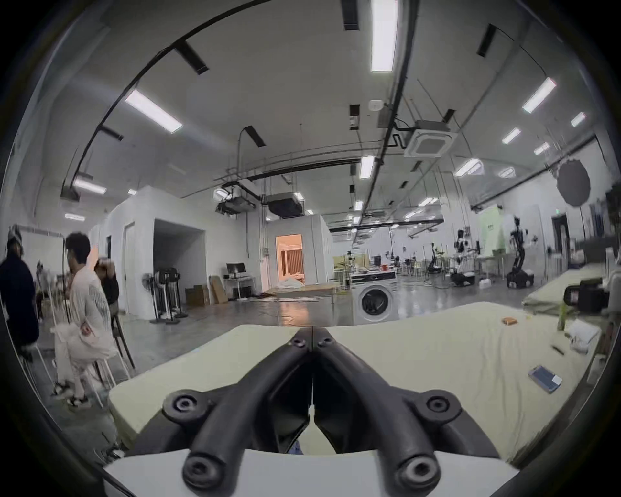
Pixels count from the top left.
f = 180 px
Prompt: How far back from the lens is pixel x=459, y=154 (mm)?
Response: That's 5921 millimeters.

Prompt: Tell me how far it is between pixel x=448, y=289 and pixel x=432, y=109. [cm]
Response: Around 543.4 centimeters, point to point.

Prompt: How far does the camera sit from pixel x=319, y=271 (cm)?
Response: Its depth is about 733.3 centimeters.

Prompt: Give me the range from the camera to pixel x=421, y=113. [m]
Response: 4.013 meters, roughly.

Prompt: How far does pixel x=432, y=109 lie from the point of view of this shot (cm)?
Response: It's 373.2 centimeters away.

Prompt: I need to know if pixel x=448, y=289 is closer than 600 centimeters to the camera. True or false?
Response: true

